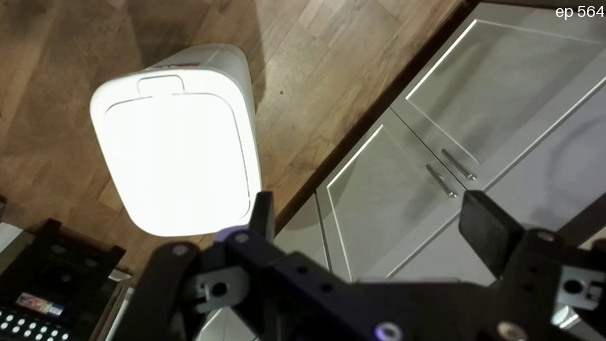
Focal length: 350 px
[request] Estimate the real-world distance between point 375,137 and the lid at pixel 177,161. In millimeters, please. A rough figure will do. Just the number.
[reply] 677
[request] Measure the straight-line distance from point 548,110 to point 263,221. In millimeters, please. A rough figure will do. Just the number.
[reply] 711
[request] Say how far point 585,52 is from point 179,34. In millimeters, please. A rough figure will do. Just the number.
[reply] 1106
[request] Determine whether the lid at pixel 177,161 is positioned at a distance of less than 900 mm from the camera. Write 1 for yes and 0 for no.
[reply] 1
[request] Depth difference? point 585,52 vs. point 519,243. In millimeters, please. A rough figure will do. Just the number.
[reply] 540
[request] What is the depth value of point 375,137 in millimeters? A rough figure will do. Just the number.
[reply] 1182
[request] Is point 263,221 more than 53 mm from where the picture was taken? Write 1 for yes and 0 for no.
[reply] 1
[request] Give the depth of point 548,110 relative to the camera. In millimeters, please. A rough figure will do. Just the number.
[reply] 647
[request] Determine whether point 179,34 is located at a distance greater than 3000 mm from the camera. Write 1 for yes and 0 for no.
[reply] 0
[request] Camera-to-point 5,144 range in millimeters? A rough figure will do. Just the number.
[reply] 1300
